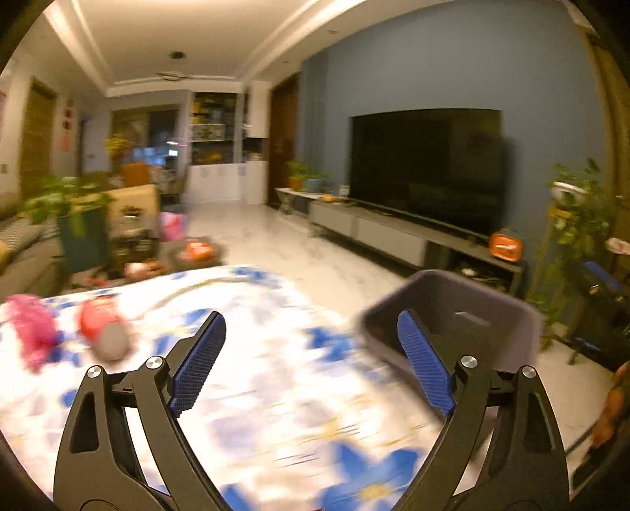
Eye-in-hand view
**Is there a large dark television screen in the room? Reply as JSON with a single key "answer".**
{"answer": "yes"}

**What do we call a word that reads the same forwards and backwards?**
A word that reads the same both ways is called a palindrome.

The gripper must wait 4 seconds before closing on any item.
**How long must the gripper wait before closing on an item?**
4 seconds

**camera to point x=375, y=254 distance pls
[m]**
About 2.12 meters.

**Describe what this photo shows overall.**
A two-fingered gripper reaches over a covered surface in a living room, with a few items and an open bin nearby. Behind it are a sofa, potted plants and a long, low cabinet along a wall. The room stretches back to shelves and a doorway at the far end.

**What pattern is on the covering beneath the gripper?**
Blue flowers on white

